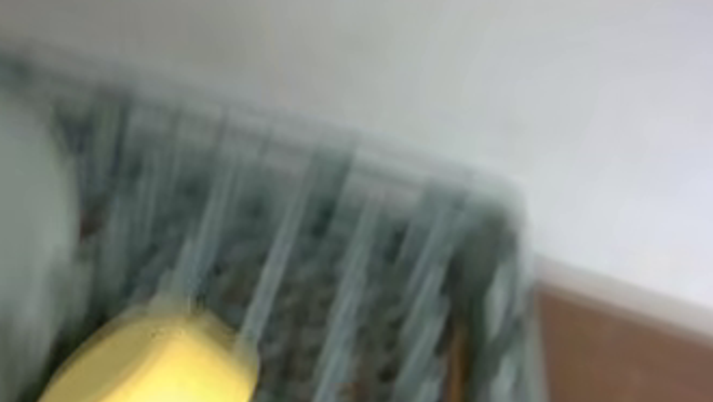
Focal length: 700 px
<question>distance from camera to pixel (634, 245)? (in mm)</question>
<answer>Approx. 670 mm</answer>
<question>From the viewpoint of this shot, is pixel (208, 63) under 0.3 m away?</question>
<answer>No</answer>
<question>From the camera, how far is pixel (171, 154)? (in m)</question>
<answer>Approx. 0.561 m</answer>
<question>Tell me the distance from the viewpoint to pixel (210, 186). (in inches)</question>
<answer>Approx. 22.2 in</answer>
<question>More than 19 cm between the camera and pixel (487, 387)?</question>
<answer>Yes</answer>
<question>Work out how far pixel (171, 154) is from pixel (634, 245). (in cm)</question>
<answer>Approx. 42.0 cm</answer>
